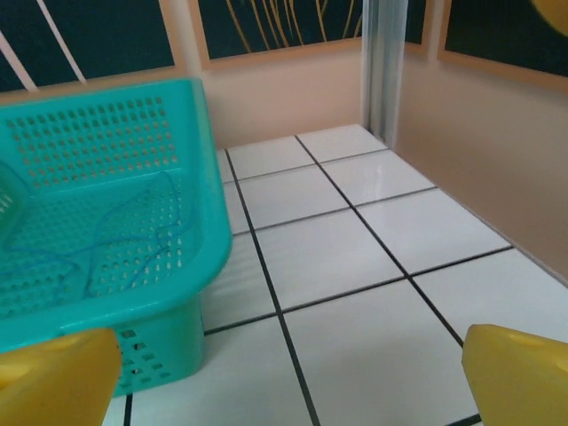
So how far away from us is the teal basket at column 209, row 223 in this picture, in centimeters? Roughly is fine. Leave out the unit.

16

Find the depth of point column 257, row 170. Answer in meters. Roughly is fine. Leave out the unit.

0.42

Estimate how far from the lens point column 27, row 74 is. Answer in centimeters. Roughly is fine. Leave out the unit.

39

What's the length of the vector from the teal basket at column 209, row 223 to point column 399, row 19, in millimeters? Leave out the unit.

417

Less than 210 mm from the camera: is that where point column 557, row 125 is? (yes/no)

No

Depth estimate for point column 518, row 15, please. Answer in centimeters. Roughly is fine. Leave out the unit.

30

